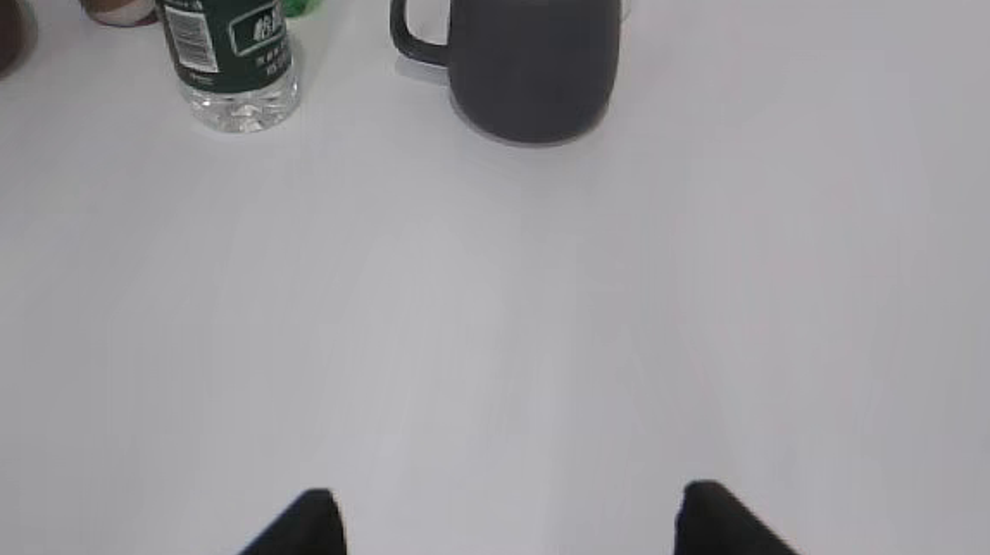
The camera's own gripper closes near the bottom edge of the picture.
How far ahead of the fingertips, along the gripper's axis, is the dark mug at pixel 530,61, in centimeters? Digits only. 32.6
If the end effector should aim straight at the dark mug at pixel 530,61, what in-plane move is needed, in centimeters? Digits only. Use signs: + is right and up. (+1.3, +4.3)
